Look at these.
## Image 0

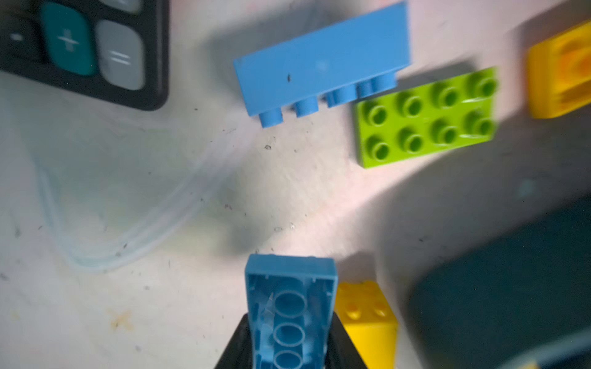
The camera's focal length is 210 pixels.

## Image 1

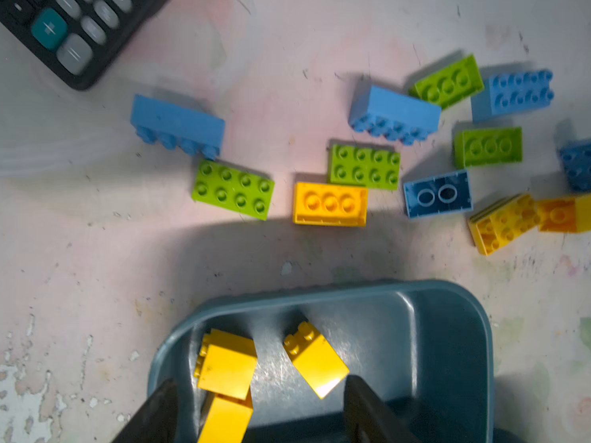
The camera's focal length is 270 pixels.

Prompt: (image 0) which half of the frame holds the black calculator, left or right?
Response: left

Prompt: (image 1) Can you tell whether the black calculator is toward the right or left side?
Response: left

